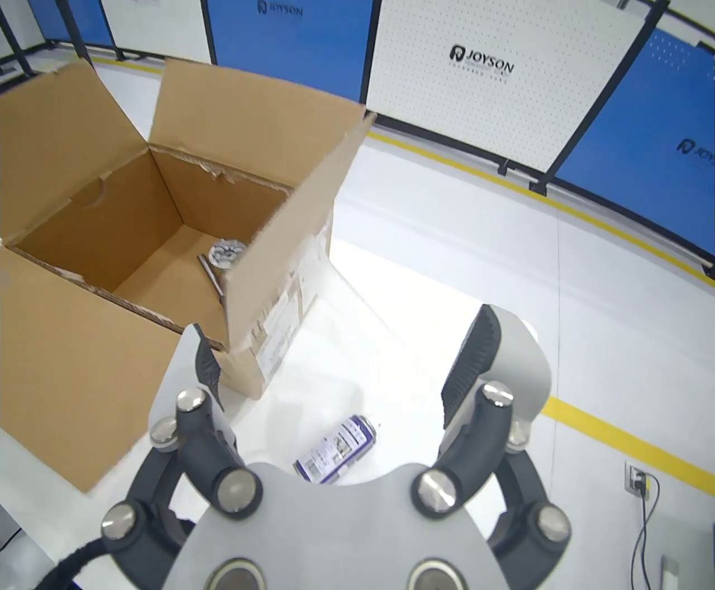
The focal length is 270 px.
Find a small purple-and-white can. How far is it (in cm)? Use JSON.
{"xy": [335, 450], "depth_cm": 29.9}
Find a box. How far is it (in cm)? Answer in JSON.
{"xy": [66, 139], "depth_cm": 29.8}
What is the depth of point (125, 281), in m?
0.420
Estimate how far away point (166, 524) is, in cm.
6.6
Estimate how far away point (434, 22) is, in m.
1.555
